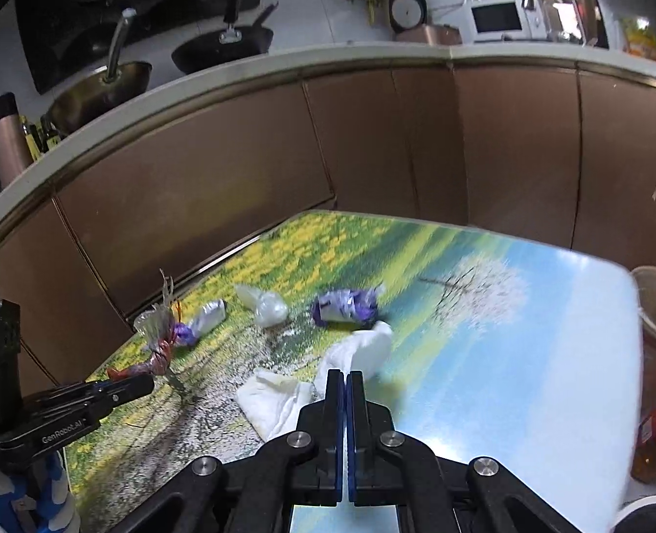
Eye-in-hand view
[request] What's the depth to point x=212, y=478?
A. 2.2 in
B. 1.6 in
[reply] A
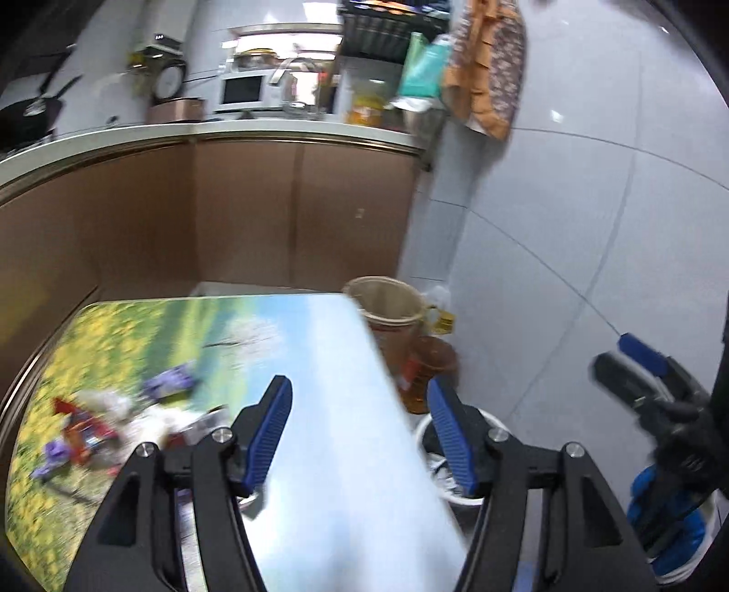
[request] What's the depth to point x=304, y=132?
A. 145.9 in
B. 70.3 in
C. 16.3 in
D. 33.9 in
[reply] D
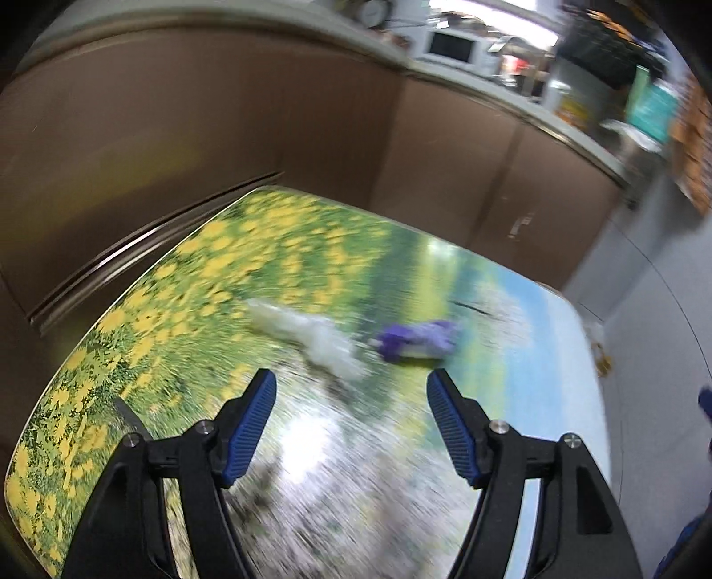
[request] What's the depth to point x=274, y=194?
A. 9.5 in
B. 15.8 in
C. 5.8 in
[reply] B
